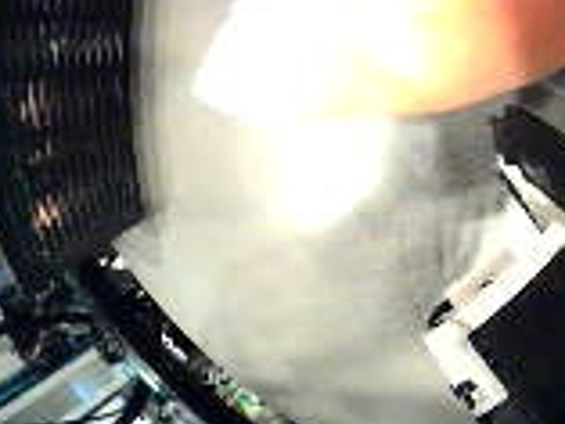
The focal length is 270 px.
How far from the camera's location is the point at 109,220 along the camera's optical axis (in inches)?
9.41

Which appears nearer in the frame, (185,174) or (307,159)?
(307,159)

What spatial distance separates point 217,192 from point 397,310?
0.13 m

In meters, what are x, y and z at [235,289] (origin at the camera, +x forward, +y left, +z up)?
(0.222, 0.038, -0.062)

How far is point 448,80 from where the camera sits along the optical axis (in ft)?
0.16

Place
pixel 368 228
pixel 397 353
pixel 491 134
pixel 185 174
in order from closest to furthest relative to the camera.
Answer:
pixel 491 134
pixel 368 228
pixel 397 353
pixel 185 174

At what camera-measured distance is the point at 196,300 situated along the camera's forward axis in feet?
0.91

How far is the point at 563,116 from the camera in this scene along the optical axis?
0.199 ft

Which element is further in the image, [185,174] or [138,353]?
[138,353]

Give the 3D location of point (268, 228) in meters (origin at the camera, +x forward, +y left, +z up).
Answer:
(0.170, 0.009, -0.010)

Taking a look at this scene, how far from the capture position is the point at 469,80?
0.157ft

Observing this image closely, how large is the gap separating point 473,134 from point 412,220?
1.89 inches

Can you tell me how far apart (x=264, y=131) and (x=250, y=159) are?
0.069 feet

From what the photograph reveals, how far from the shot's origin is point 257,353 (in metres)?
0.26

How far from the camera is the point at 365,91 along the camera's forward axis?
0.06 meters

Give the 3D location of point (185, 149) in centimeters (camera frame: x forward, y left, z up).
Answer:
(18.8, 7.0, 4.2)

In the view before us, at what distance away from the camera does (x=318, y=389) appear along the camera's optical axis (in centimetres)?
23.1

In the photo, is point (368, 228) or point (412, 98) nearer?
point (412, 98)

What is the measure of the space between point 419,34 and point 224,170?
0.14 meters

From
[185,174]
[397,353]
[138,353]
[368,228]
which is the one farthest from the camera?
[138,353]

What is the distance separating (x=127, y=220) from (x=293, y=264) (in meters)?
0.18

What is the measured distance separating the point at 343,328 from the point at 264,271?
64mm

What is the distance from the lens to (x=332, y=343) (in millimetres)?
186
